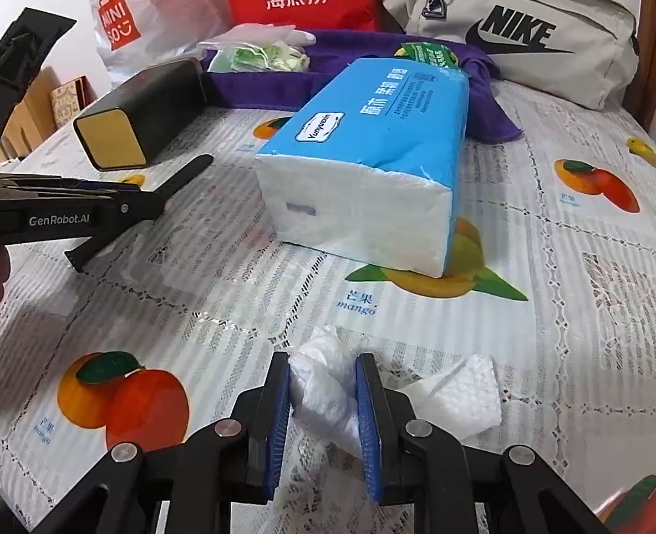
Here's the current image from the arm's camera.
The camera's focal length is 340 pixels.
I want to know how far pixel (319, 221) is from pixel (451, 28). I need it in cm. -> around 37.4 cm
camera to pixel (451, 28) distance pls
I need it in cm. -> around 33.9 cm
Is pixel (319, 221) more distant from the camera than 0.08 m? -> yes
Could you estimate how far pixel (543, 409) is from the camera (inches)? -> around 4.4 in
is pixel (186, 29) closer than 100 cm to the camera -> yes
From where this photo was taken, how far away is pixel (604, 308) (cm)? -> around 13.6 cm
